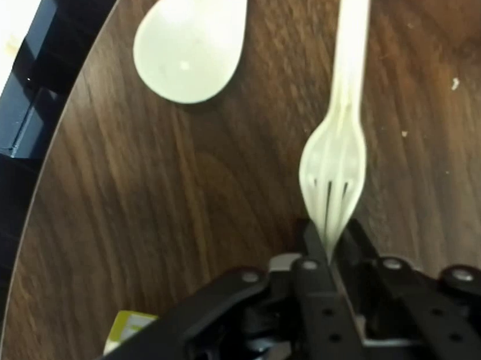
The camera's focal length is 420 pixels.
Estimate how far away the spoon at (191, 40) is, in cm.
15.3
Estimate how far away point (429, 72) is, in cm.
18.1
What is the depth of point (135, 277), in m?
0.170
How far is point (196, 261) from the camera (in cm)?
17.2
